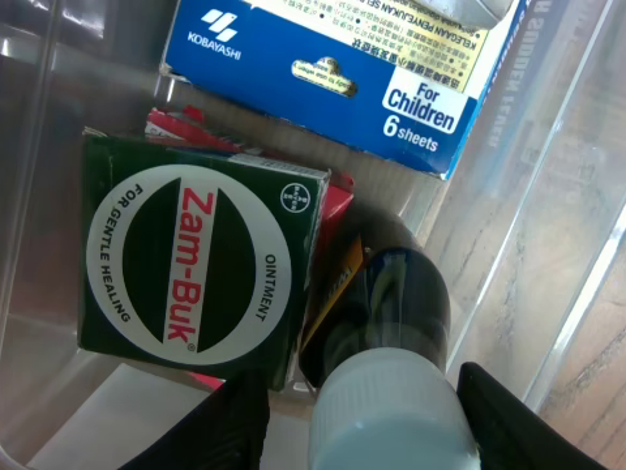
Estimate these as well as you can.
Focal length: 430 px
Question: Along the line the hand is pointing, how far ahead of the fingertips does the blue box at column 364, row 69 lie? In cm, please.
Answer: Close to 7.3cm.

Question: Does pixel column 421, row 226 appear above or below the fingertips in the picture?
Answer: In the picture, pixel column 421, row 226 is above the fingertips.

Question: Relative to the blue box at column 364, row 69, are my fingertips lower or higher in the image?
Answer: The fingertips are lower in the image.

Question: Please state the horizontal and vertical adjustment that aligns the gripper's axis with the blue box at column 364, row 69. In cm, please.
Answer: Move the gripper 0.5cm to the right and 6.0cm up.

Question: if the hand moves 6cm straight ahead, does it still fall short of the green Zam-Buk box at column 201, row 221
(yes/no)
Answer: no

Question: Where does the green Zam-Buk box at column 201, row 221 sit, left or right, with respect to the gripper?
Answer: Left!

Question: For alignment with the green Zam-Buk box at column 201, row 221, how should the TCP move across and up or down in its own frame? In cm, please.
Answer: Shift 3.7cm to the left and 2.8cm up.

